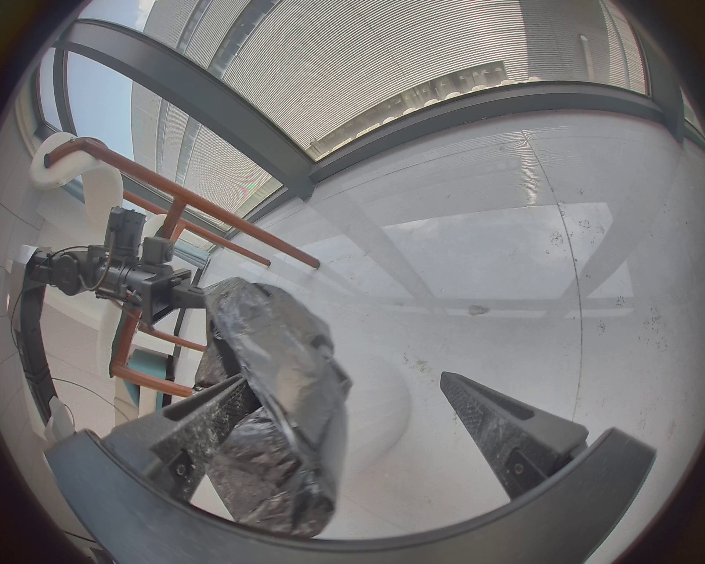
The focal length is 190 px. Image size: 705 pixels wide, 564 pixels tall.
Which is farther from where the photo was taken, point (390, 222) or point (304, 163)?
point (304, 163)

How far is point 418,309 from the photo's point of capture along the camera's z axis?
33.0 cm

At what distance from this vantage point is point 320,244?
0.598 metres

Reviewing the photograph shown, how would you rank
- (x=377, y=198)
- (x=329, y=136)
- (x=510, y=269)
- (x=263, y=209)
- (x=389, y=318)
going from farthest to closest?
(x=263, y=209), (x=329, y=136), (x=377, y=198), (x=389, y=318), (x=510, y=269)

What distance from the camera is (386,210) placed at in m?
0.476

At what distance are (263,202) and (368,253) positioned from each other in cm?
99.9

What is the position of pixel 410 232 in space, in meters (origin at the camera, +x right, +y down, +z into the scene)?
(0.129, -0.110, 0.402)

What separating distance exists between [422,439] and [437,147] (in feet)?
2.239

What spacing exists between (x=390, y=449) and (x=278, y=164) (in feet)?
3.034

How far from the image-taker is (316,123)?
0.622 metres

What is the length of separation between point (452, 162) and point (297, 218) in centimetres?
62.9

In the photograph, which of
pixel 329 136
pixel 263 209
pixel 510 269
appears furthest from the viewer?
pixel 263 209

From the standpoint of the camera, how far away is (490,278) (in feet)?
0.886

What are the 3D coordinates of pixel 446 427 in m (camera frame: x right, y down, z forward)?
(0.142, 0.217, 0.226)

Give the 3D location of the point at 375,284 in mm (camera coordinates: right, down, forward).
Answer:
(51, 4, 408)

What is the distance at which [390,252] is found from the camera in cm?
41.6

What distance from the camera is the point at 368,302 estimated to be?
0.404 m

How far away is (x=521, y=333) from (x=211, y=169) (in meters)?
1.461

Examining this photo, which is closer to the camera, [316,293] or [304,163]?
[316,293]

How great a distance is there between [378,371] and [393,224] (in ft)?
1.077

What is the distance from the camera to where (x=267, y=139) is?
60.1cm

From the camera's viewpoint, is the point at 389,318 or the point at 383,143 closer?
the point at 389,318

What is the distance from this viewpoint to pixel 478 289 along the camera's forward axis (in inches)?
10.93
